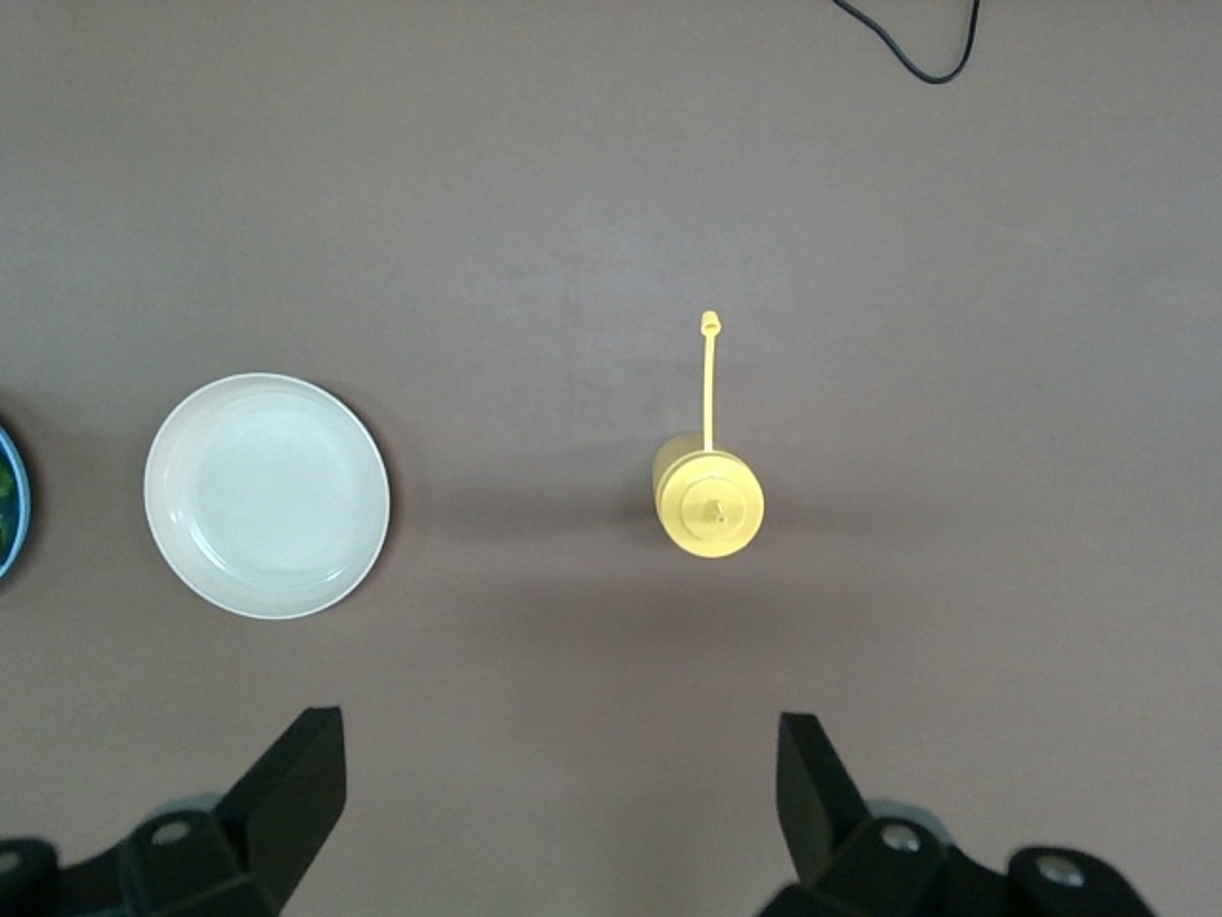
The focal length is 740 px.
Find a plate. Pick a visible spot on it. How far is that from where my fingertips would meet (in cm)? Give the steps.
Where the fingertips would meet: pixel (566, 730), depth: about 16.4 cm
Plate: pixel (264, 476), depth: about 60.0 cm
Ahead = object depth - fingertip depth = 60.0 - 16.4 = 43.6 cm
Right of the fingertips: about -27.5 cm
Down from the fingertips: about -4.8 cm
Straight-line distance = sqrt(ahead^2 + right^2 + down^2) = sqrt(43.6^2 + (-27.5)^2 + (-4.8)^2) = 51.8 cm
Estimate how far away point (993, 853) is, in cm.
63.0
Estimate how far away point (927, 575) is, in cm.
60.3
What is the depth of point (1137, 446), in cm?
58.7
